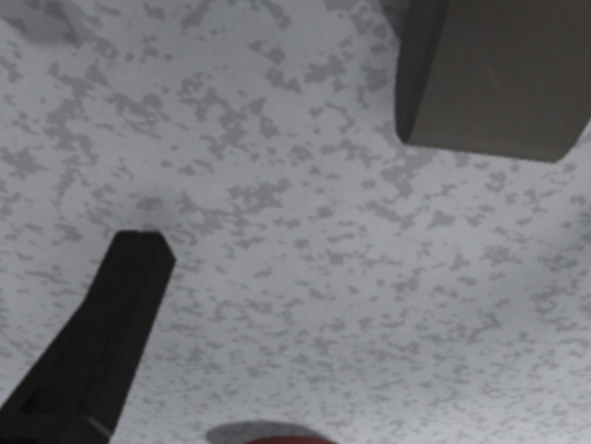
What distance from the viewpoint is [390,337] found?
193mm

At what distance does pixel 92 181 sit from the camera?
138 mm

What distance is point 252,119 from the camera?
0.115m

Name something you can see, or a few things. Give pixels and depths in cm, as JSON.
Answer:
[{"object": "plug", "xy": [522, 33], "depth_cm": 6.1}]

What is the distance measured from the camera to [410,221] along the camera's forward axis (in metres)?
0.137

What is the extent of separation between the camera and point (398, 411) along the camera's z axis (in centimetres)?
25.3
